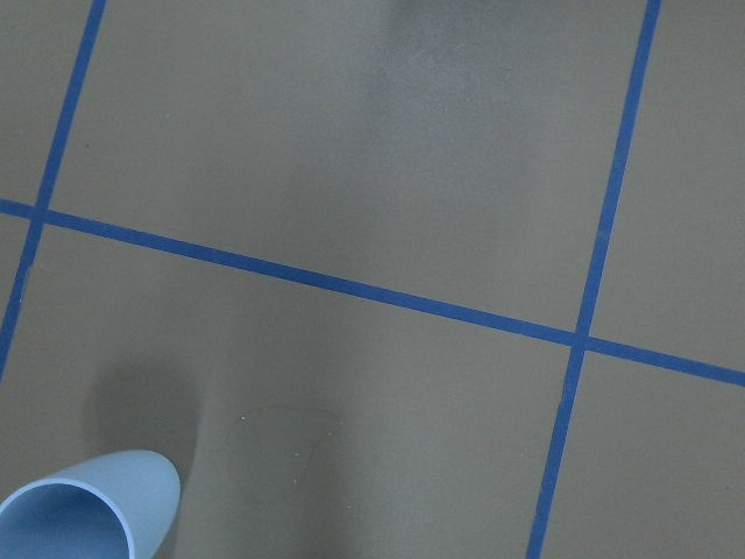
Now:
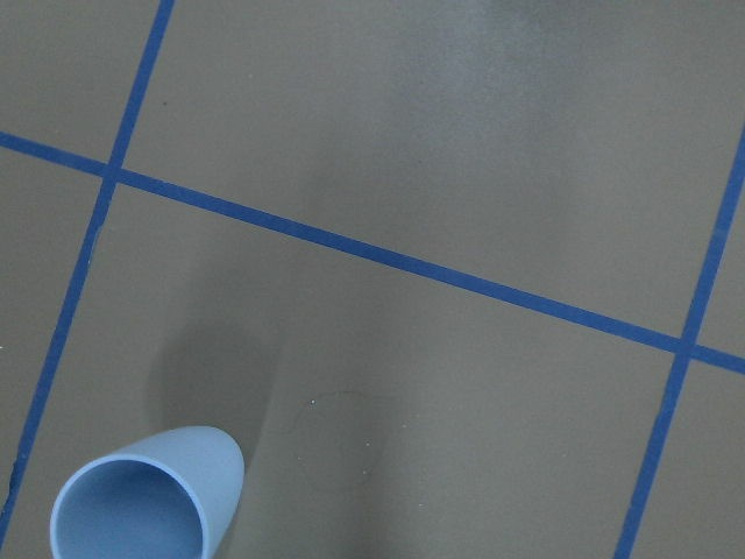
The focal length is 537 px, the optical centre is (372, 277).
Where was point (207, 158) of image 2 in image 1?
[130, 195]
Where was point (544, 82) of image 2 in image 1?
[436, 109]
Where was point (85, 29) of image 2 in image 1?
[7, 81]
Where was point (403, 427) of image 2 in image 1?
[329, 435]
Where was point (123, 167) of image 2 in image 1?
[50, 208]
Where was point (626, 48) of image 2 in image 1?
[508, 75]
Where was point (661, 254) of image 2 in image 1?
[552, 258]
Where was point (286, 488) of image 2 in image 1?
[223, 502]
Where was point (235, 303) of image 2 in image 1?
[164, 329]
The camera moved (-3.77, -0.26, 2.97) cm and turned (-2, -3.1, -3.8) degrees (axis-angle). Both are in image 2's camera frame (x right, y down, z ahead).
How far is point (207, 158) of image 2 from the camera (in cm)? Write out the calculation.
Match in image 1: (130, 195)
Lens distortion: small
With the camera's turn undone = (130, 195) rotated by (2, 3.1, 3.8) degrees = (169, 163)
Shift in x = 169 − 207 = -38 px
Pixels from centre = 169 − 372 = -203 px
Depth = (focal length × move right − pixels from centre × move ahead) ÷ shift = (537 × (-3.77) − (-203) × 2.97) ÷ (-38) = (-2024.49 − (-602.91)) ÷ (-38) = -1421.58 ÷ (-38) = 37.4 cm
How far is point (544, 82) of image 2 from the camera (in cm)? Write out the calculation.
Match in image 1: (436, 109)
Lens distortion: small
With the camera's turn undone = (436, 109) rotated by (2, 3.1, 3.8) degrees = (478, 92)
Shift in x = 478 − 544 = -66 px
Pixels from centre = 478 − 372 = 106 px
Depth = (focal length × move right − pixels from centre × move ahead) ÷ shift = (537 × (-3.77) − 106 × 2.97) ÷ (-66) = (-2024.49 − 314.82) ÷ (-66) = -2339.31 ÷ (-66) = 35.4 cm
